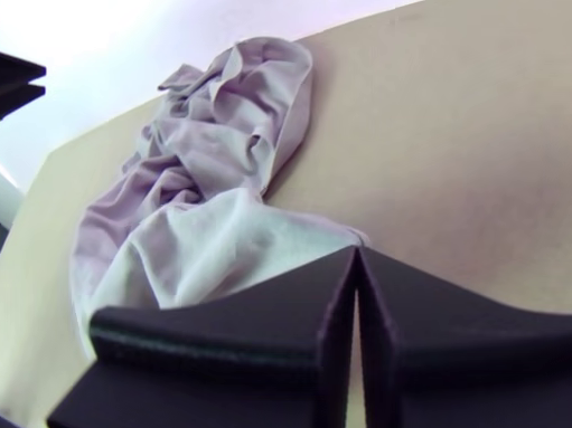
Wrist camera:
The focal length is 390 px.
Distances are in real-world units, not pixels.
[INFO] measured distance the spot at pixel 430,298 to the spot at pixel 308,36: 503 mm
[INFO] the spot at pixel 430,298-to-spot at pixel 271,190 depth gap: 292 mm
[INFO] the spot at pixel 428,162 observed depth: 279 mm
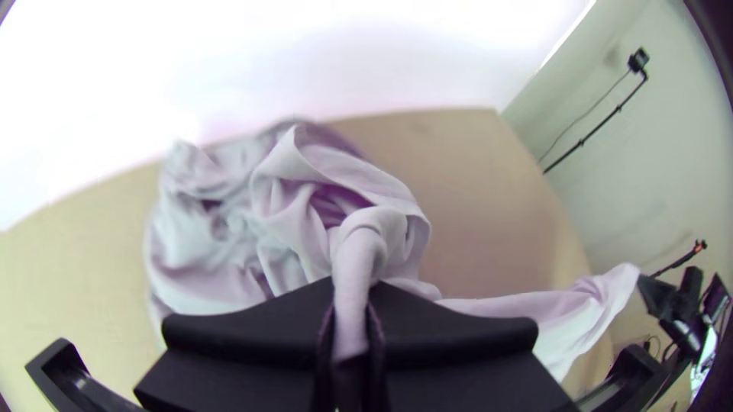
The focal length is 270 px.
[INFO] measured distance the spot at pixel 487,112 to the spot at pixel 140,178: 655 mm
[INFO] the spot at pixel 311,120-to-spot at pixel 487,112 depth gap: 177 mm
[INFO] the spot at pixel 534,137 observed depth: 1282 mm
